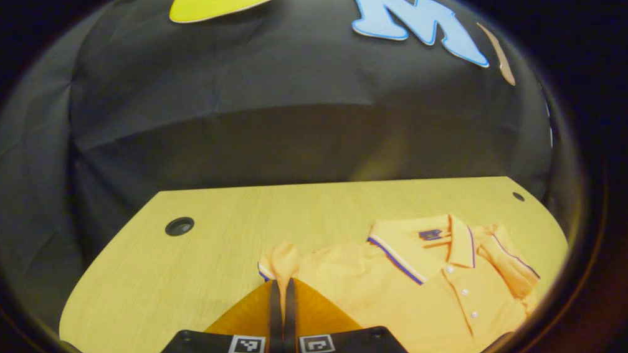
The Euclidean distance from the shirt @ (x=431, y=301) to the table @ (x=182, y=276) measures 29.5 centimetres.
From the viewpoint of this photo, the shirt @ (x=431, y=301) is 14.5 centimetres away.
In this image, the depth of the table @ (x=182, y=276) is roughly 17.5 centimetres.
The distance between the camera and point (x=326, y=268) comes out to 20.8 centimetres.
Point (x=311, y=330) is at a depth of 6.5 centimetres.
Taking point (x=270, y=314) as the reference, point (x=191, y=103) is farther away by 26.0 centimetres.
Seen from the camera, of point (x=342, y=221) and point (x=320, y=203) the further one is point (x=320, y=203).
The distance between the camera and point (x=439, y=217) comes out to 28.5 centimetres.
